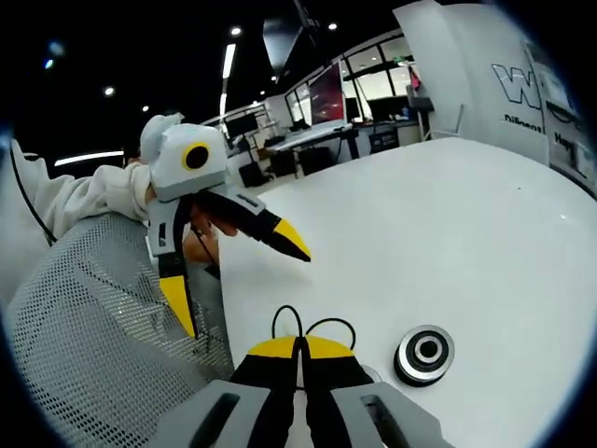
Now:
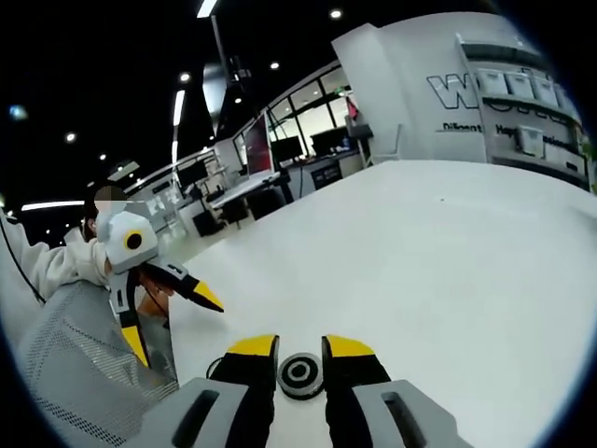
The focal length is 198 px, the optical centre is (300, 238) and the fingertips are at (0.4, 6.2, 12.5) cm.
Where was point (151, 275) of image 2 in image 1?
[209, 209]
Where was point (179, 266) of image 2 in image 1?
[253, 198]
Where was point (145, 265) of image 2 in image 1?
[206, 194]
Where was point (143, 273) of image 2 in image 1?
[197, 205]
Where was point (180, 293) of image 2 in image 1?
[249, 234]
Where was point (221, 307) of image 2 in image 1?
[307, 254]
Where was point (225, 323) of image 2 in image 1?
[301, 275]
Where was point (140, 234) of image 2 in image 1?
[207, 148]
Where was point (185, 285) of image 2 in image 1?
[261, 222]
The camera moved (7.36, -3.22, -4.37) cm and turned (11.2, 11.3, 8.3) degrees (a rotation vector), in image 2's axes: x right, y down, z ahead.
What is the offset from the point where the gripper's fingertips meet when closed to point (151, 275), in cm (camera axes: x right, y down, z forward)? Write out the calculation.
Match in image 1: (209, 209)
Lens distortion: too large to triangulate
Estimated depth ≈ 22.1 cm
Right of the camera ≈ -21.3 cm
Down from the camera ≈ 5.3 cm
Offset = (right, down, depth) - fingertips = (-21.3, 5.3, 22.1) - (0.4, 6.2, 12.5) = (-21.7, -0.9, 9.6) cm
If I closed now, would that point be between the fingertips? no
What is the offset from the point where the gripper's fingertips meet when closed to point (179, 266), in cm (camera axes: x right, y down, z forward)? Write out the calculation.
Match in image 1: (253, 198)
Lens distortion: too large to triangulate
Estimated depth ≈ 23.4 cm
Right of the camera ≈ -16.6 cm
Down from the camera ≈ 3.8 cm
Offset = (right, down, depth) - fingertips = (-16.6, 3.8, 23.4) - (0.4, 6.2, 12.5) = (-17.0, -2.4, 10.9) cm
If I closed now, would that point be between the fingertips? no
